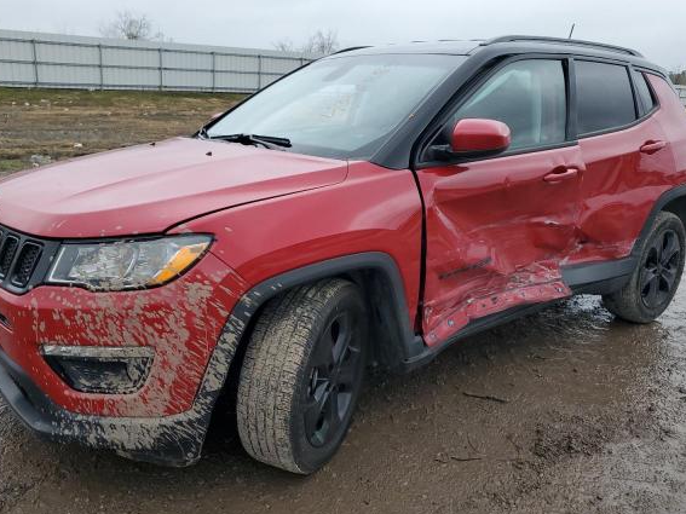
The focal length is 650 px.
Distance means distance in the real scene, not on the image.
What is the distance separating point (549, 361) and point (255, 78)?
32160mm

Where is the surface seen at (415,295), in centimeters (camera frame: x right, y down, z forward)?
(30, 16, 265)

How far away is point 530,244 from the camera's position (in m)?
3.24

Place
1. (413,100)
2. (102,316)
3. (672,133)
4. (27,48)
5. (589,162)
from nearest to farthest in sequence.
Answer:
(102,316) < (413,100) < (589,162) < (672,133) < (27,48)

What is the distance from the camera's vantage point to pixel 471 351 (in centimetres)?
376

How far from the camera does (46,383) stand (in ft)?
6.76

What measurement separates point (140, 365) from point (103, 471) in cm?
70

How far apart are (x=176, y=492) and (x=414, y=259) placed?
126 cm

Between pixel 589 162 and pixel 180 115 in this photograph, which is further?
pixel 180 115

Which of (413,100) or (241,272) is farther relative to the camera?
(413,100)

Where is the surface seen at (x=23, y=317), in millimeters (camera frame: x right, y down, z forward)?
(-1001, 190, 2015)

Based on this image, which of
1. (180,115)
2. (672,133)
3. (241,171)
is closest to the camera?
(241,171)

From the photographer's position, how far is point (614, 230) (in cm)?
375

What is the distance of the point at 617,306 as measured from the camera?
166 inches

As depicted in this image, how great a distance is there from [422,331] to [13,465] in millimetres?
1698

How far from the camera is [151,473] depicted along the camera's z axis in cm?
247

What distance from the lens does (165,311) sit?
197cm

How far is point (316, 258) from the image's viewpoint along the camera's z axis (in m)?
2.24

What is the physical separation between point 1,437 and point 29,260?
1.02 meters

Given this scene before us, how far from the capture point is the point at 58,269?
200 centimetres

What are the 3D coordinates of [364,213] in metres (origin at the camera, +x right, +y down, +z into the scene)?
(0.08, -0.16, 2.40)

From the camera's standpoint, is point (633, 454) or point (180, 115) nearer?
point (633, 454)

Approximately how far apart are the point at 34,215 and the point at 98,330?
48cm
